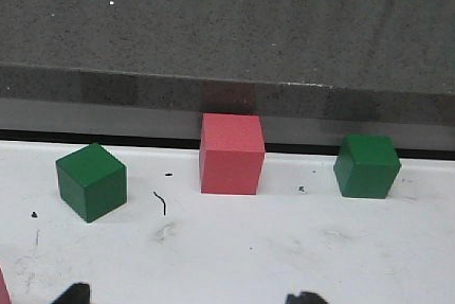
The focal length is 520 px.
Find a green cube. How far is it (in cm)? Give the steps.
Pixel: (90, 181)
Endpoints: (77, 151), (108, 212)
Span in pixels = sqrt((108 - 77)**2 + (212 - 151)**2) = 68 px
Actual span ~ 6.6 cm
Distance = focal length * actual span / span in pixels = 520 * 6.6 / 68 = 50.5 cm
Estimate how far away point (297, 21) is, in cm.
63.4
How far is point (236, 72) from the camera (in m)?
0.54
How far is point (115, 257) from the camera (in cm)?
47.6
